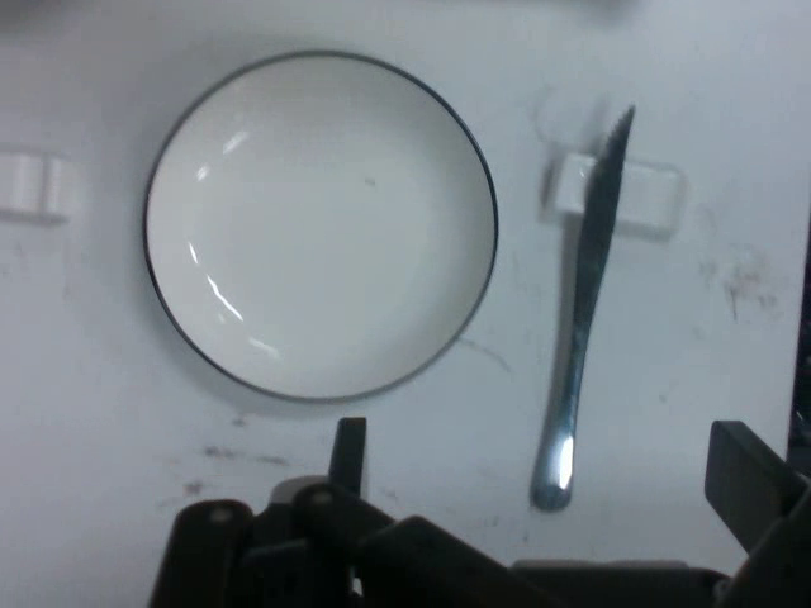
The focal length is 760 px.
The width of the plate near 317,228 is 0.18 m.
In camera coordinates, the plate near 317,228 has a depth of 0.41 m.
